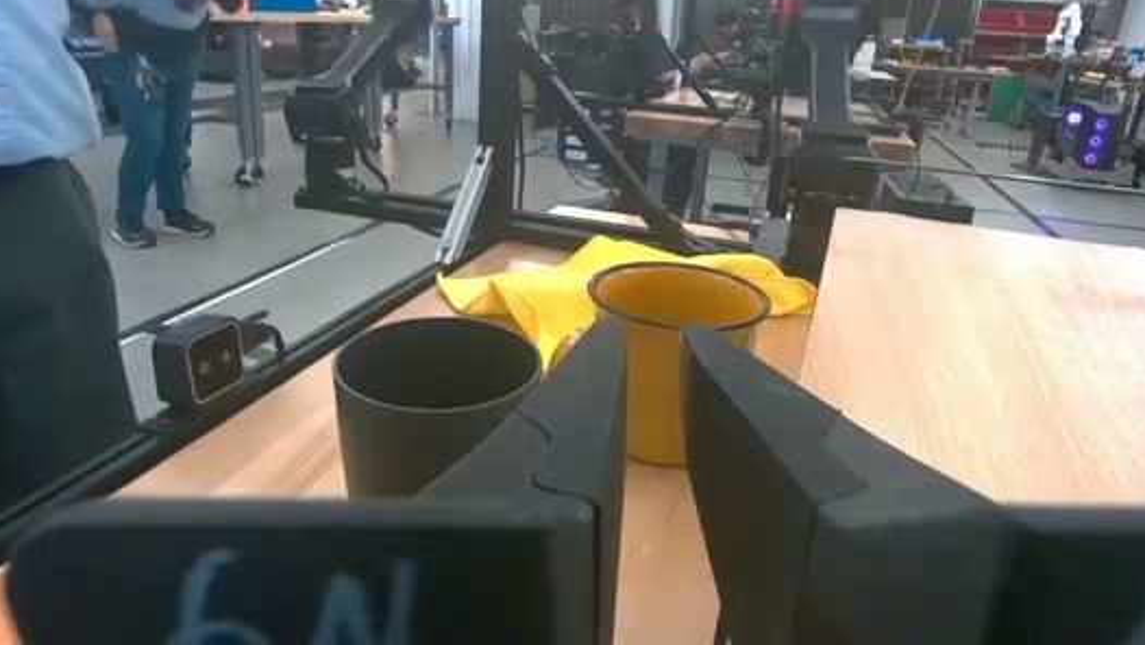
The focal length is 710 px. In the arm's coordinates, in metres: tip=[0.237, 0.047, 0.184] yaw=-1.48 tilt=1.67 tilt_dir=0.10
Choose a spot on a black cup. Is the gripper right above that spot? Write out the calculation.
Black cup: at (436, 375)
Spot straight below the gripper: below the picture
Error right in the picture ≈ -0.062 m
Error up in the picture ≈ 0.171 m
Picture right, in the arm's axes = (cos(yaw), sin(yaw)) = (cos(-1.48), sin(-1.48)) = (0.091, -0.996)
Picture up, in the arm's axes = (-sin(yaw), cos(yaw)) = (0.996, 0.091)
Move = error right × picture right + error up × picture up = -0.062 × (0.091, -0.996) + 0.171 × (0.996, 0.091) = (0.165, 0.077) m
New position = tip + move = (0.237, 0.047) + (0.165, 0.077) = (0.402, 0.124) m
Distance to move = √(0.165² + 0.077²) = 0.182 m
Lined up (within 0.02 m)? 0.182 ≥ 0.02, so no
